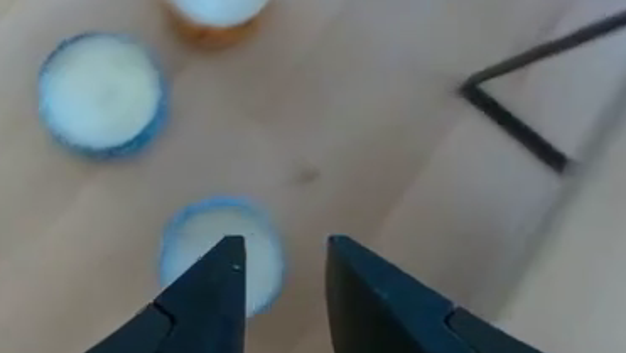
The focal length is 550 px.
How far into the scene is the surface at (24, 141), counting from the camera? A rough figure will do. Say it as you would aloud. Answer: twenty-seven centimetres
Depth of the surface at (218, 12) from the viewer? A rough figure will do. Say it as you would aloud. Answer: twenty-seven centimetres
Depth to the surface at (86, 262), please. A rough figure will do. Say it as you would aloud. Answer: twenty-seven centimetres
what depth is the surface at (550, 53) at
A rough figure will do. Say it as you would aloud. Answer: twenty-six centimetres
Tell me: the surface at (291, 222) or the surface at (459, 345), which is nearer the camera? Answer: the surface at (459, 345)
